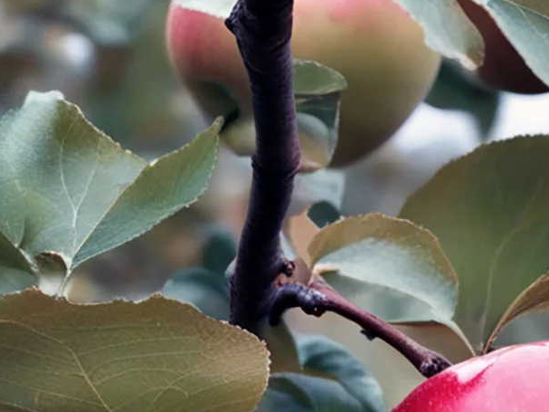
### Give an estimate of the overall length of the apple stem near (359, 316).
1.7 inches.

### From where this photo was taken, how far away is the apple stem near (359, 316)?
18.6 inches.

